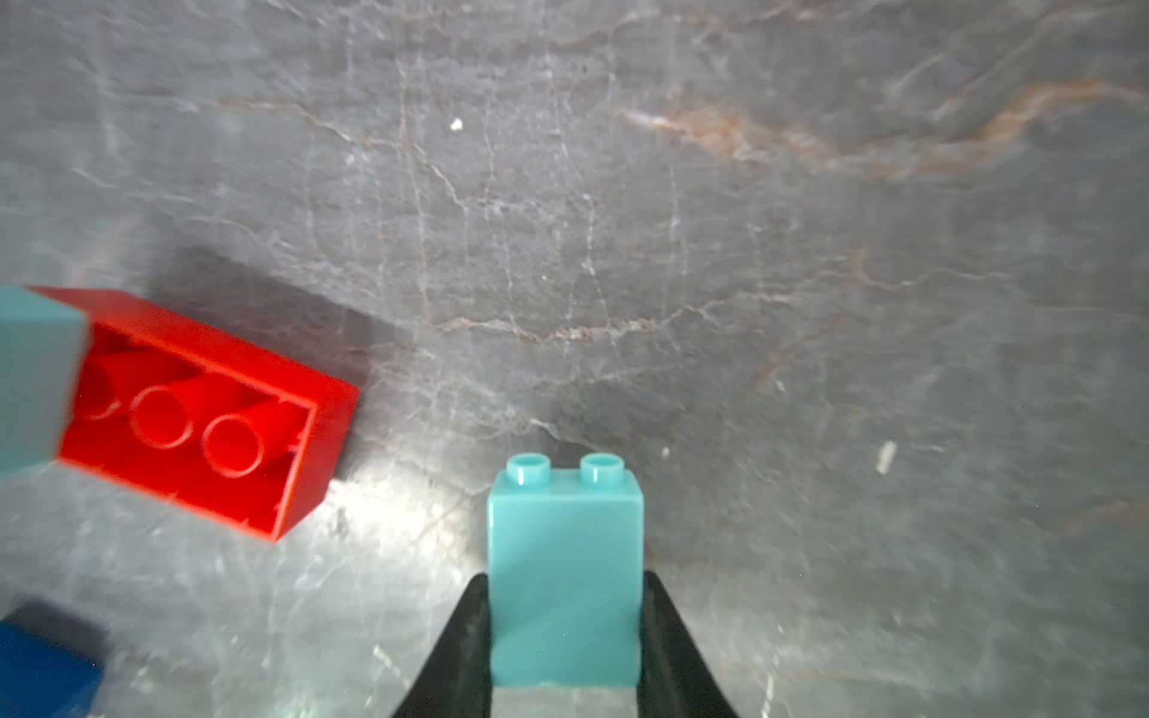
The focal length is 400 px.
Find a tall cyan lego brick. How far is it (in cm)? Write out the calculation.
Position in the image: (564, 517)
Endpoints: (489, 569), (642, 569)
Span in the image = 642 - 489 = 153 px
Physical span ≈ 3.1 cm
Distance = focal length × physical span / span in the image = 400 × 3.1 / 153 = 8.1 cm
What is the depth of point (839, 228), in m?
0.106
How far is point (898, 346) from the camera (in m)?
0.110
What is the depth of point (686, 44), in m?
0.101
